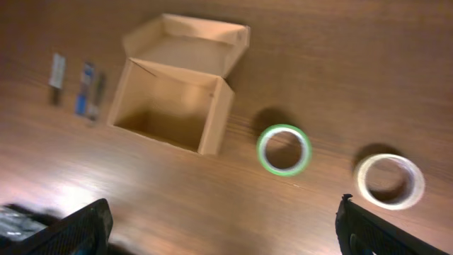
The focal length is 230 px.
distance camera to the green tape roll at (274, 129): 40.6 centimetres.
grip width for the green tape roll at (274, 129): 9.2 centimetres.
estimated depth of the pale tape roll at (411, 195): 37.1 centimetres.
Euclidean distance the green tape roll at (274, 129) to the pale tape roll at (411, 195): 24.5 centimetres.
